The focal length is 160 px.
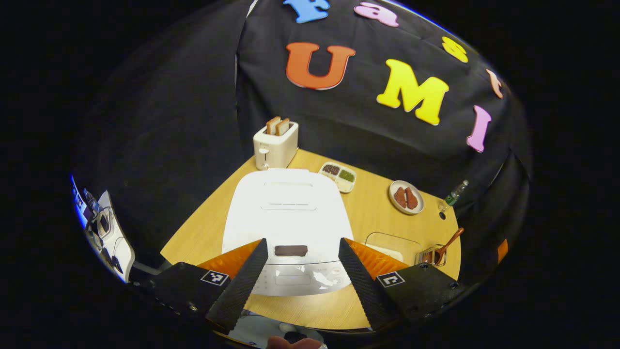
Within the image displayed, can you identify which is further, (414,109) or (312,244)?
(414,109)

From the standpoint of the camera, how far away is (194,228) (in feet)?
1.112

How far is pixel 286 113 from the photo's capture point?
690 mm

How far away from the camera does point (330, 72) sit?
1.744 feet

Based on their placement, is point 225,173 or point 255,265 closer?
point 255,265

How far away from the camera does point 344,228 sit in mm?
239

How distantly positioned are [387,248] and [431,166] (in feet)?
1.997

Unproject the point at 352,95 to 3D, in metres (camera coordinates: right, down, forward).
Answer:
(0.195, -0.410, 0.582)

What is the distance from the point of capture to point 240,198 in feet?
0.834

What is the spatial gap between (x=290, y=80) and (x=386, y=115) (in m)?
0.476

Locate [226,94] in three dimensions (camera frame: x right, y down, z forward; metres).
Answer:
(-0.398, -0.449, 0.569)

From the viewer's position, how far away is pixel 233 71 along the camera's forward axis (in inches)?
20.11

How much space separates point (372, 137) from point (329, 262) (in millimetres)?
663

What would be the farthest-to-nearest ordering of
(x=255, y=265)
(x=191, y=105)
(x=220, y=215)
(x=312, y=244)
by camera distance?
(x=191, y=105), (x=220, y=215), (x=312, y=244), (x=255, y=265)

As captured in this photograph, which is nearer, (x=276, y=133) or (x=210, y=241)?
(x=210, y=241)

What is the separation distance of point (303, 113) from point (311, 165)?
286 mm

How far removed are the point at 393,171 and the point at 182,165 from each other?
108.7cm

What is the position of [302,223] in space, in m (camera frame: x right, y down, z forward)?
(-0.010, 0.083, 0.236)

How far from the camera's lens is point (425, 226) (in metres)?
0.470

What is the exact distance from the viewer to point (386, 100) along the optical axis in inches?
21.71

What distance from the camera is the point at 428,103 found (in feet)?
1.555

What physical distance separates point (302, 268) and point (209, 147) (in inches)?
29.99

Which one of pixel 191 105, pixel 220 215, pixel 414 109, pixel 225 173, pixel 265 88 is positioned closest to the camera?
pixel 220 215
